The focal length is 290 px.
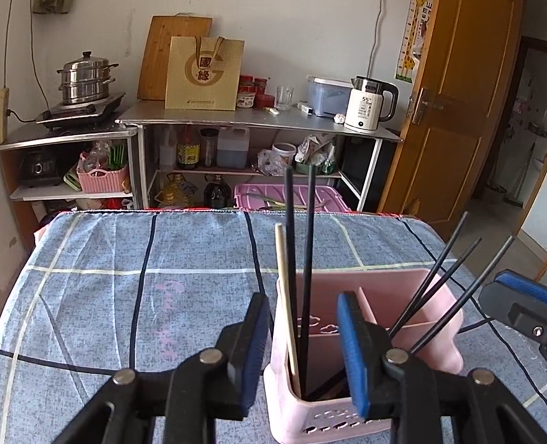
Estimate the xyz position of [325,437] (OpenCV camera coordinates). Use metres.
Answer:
(0.042, 0.198, 0.213)

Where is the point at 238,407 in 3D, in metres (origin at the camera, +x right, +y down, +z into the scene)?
(-0.010, 0.048, 0.065)

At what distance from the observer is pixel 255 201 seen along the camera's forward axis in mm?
1342

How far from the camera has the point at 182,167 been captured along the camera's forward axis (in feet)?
4.600

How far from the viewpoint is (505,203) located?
9.273 feet

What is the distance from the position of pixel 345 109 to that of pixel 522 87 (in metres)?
2.805

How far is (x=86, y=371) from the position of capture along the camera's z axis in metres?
0.235

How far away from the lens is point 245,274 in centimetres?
39.7

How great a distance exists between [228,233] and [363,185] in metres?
1.018

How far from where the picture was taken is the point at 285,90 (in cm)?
131.4

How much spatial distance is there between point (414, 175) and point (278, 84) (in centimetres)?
84.7

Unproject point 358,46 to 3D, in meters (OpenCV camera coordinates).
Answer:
(0.440, -0.968, 1.342)

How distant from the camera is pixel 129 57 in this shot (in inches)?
46.05

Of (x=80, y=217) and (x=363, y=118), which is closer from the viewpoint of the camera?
(x=80, y=217)

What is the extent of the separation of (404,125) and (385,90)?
21.1cm

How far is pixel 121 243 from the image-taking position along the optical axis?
416 millimetres

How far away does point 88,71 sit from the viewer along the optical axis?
2.974 ft

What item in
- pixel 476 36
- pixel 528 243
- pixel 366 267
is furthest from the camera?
pixel 528 243

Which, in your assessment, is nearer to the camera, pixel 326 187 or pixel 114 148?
pixel 114 148

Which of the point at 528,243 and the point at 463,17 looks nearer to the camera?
the point at 463,17

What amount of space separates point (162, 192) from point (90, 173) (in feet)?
1.353

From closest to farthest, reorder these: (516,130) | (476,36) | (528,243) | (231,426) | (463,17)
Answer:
(231,426) < (463,17) < (476,36) < (528,243) < (516,130)

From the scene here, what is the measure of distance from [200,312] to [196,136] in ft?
3.888
